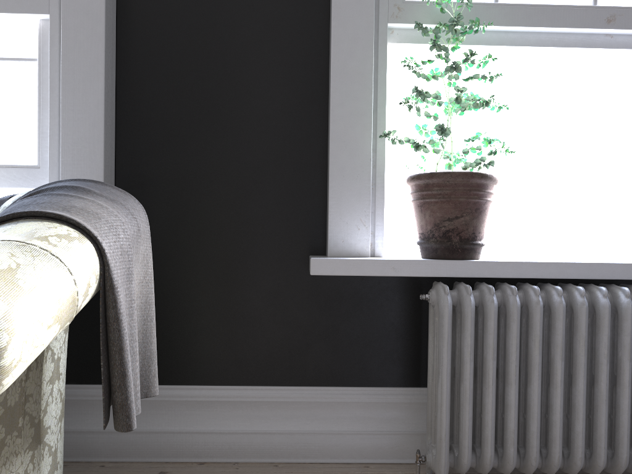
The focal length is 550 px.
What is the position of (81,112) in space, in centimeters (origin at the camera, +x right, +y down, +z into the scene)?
(-97, -56, 225)

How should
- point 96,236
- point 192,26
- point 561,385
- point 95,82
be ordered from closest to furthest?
point 96,236
point 561,385
point 95,82
point 192,26

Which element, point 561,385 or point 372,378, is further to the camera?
point 372,378

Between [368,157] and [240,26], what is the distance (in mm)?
819

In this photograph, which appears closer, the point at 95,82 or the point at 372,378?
the point at 95,82

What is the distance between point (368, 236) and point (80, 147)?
1.24 meters

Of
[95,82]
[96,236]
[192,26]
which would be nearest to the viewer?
[96,236]

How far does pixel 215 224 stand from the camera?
7.93ft

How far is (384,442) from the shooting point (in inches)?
95.1

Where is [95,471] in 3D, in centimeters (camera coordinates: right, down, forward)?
(-92, 94, 229)

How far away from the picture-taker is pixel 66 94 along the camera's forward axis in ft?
7.39

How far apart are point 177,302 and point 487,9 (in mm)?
1838

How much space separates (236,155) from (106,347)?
144cm

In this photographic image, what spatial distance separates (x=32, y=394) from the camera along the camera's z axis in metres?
1.24

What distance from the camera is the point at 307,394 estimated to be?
243 centimetres

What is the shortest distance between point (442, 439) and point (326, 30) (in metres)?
1.77

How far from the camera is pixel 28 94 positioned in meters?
2.35

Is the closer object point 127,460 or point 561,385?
point 561,385

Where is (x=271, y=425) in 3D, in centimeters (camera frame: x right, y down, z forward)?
(-20, 79, 242)

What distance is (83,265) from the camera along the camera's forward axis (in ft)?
3.31

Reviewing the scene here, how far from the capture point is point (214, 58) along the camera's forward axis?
2.40m

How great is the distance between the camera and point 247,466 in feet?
7.72

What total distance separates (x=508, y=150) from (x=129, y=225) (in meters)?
1.51
